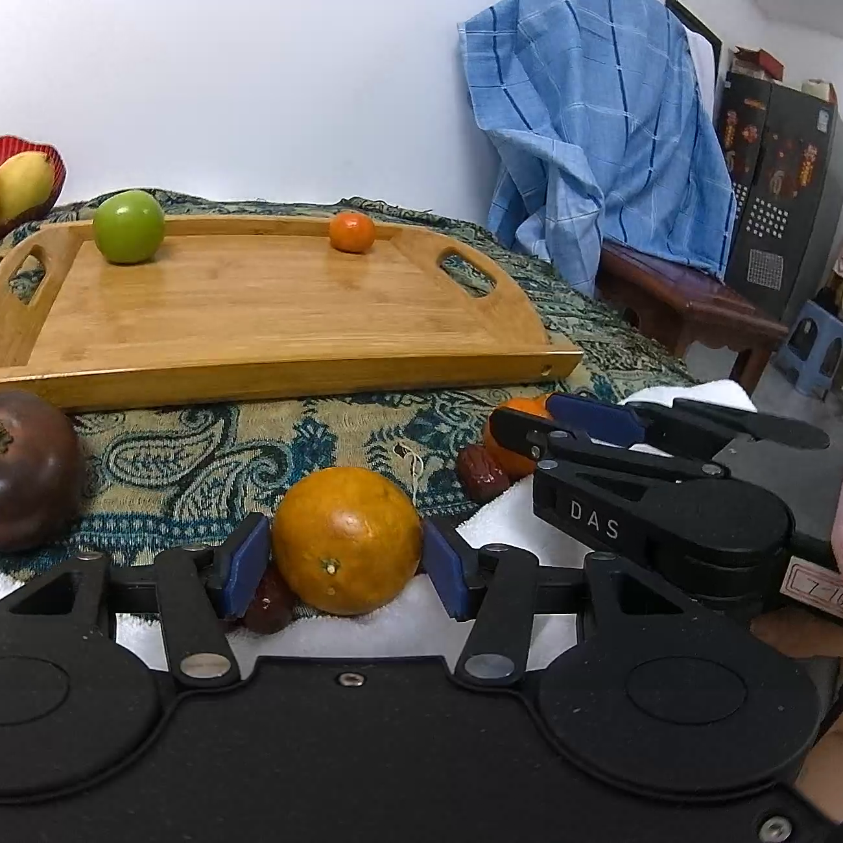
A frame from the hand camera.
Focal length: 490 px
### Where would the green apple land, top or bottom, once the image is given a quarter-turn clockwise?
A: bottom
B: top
B: top

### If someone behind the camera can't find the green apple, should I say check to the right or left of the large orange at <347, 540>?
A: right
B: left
B: left

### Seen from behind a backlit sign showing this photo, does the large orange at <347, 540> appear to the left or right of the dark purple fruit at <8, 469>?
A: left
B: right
A: left

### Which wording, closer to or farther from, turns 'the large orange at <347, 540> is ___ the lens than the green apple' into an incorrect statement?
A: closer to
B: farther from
B: farther from

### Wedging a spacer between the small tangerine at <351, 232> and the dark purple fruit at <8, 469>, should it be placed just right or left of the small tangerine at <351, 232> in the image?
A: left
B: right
A: left

